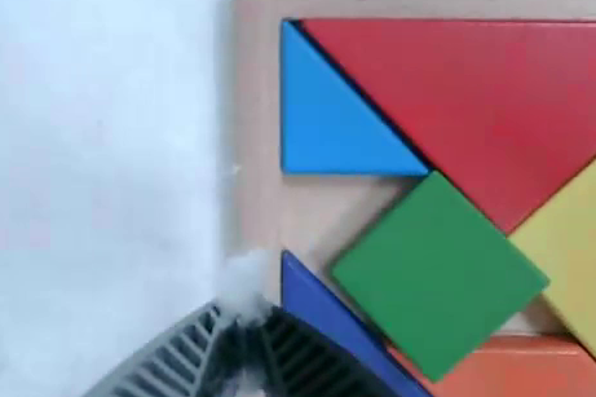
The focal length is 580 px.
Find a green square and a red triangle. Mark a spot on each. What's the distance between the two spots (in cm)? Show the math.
Green square: pixel (435, 273), depth ~ 13.9 cm
Red triangle: pixel (508, 104), depth ~ 13.4 cm
Gap across the image ~ 4.2 cm
Depth gap = 13.9 - 13.4 = 0.5 cm
Straight-line distance = sqrt(gap across the image**2 + depth gap**2) = sqrt(4.2**2 + 0.5**2) = 4.2 cm
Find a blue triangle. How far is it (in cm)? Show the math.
Position in the image: (334, 133)
Opposite edges: (281, 166), (358, 94)
Apparent size = sqrt((358 - 281)**2 + (166 - 94)**2) = 105 px
Real size ~ 2.4 cm
Distance from the camera = focal length * real size / apparent size = 580 * 2.4 / 105 = 13.3 cm
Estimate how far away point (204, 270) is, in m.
0.150
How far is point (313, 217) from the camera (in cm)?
14.5
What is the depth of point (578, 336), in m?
0.145
